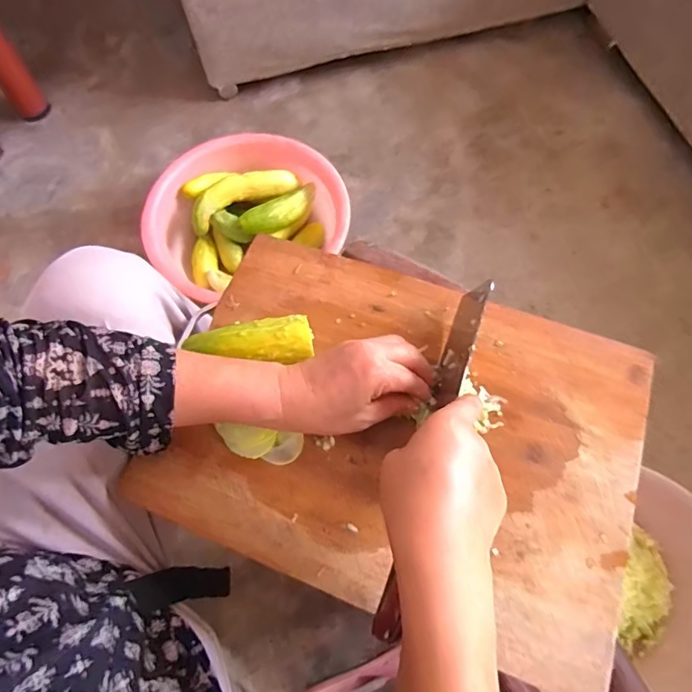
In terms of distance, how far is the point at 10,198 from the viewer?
0.986 m

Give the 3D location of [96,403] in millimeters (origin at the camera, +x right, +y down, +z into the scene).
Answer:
(-174, 40, 320)

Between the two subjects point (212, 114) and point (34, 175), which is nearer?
point (34, 175)

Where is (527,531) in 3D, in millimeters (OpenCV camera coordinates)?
(142, 146, 373)

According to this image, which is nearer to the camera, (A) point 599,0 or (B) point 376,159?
(B) point 376,159

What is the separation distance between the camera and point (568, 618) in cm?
34.9

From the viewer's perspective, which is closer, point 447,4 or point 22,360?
point 22,360

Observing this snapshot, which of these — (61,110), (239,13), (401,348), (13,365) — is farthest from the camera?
(61,110)

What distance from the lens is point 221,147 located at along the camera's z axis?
893mm

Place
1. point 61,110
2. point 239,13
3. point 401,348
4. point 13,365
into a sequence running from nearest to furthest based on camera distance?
1. point 13,365
2. point 401,348
3. point 239,13
4. point 61,110

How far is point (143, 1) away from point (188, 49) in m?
0.138

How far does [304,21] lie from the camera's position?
0.975m

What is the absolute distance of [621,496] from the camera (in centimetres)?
38.3

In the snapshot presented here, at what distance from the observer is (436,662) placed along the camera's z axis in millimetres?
232

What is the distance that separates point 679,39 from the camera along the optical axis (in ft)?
3.293

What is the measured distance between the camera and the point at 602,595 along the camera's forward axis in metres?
0.355

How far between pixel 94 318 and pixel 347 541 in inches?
10.82

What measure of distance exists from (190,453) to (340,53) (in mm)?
1032

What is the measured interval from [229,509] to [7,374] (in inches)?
7.44

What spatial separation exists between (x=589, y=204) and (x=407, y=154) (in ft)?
1.282

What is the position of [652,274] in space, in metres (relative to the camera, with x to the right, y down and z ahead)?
(0.579, -0.135, 0.910)

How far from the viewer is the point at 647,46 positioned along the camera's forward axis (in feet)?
3.526

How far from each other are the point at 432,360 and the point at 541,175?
77.3 centimetres
